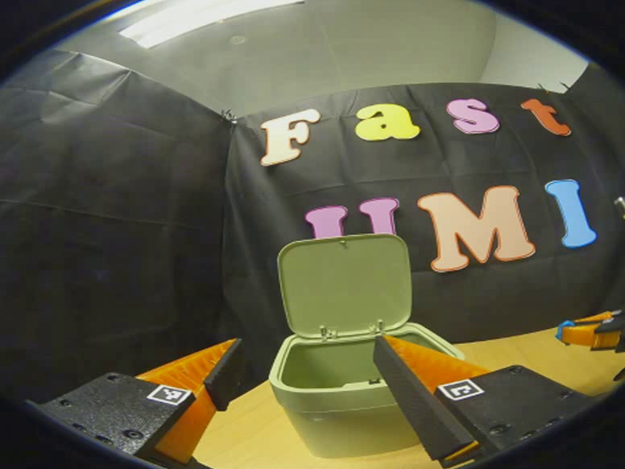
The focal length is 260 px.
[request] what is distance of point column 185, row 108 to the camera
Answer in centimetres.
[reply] 84.7
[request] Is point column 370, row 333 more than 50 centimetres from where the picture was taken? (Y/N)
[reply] N
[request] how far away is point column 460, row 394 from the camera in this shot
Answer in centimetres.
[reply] 6.0
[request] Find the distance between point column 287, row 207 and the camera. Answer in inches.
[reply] 34.6
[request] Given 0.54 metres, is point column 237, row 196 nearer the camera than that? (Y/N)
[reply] N
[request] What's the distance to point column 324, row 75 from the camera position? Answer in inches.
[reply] 45.1
